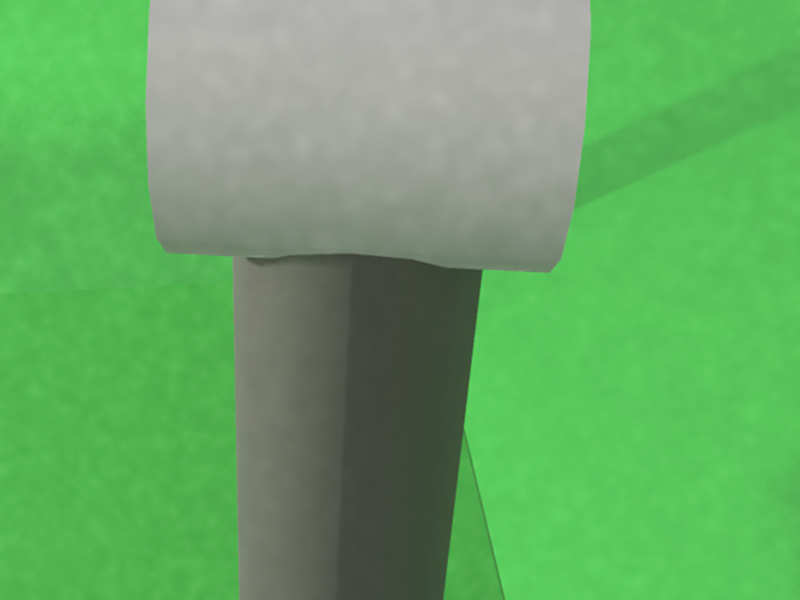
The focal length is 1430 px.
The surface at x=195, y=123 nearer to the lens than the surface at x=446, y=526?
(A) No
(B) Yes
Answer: (B)
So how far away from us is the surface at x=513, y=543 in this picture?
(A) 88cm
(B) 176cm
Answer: (B)
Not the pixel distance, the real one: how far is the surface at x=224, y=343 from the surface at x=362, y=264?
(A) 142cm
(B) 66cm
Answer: (B)
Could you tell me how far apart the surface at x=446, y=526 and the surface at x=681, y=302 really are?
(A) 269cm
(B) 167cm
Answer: (B)
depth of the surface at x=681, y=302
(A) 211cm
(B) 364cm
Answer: (A)
